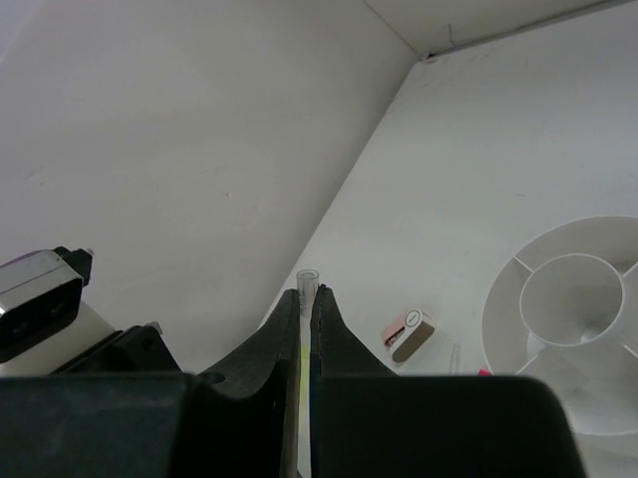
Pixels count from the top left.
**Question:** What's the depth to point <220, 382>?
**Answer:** about 2.7 in

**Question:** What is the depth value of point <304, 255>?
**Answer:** about 30.7 in

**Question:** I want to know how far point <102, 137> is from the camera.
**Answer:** about 25.9 in

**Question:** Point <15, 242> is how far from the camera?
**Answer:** about 25.0 in

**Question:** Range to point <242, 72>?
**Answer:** about 28.6 in

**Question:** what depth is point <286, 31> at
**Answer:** about 29.3 in

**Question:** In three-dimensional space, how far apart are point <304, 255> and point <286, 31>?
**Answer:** about 15.9 in

